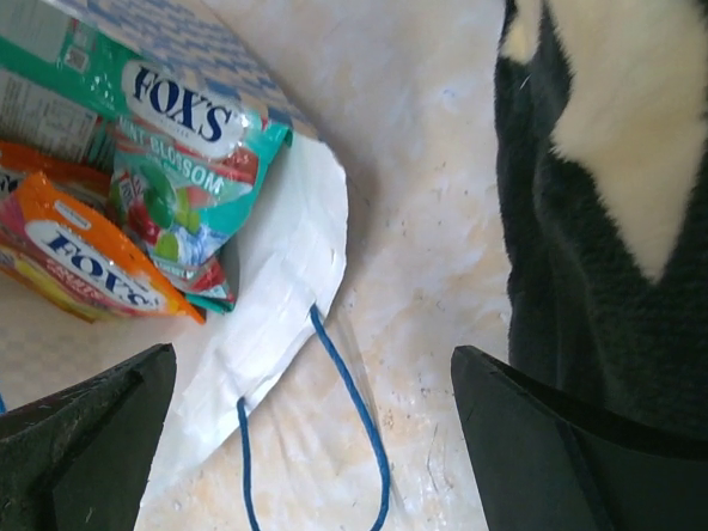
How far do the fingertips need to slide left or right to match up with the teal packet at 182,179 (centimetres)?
Left by 7.7 centimetres

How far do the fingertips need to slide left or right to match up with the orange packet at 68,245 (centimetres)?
Left by 15.6 centimetres

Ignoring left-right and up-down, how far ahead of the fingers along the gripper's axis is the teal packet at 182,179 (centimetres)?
13.8 centimetres

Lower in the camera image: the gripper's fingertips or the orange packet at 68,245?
The gripper's fingertips

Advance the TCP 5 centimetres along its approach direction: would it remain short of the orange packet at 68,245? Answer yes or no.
Yes

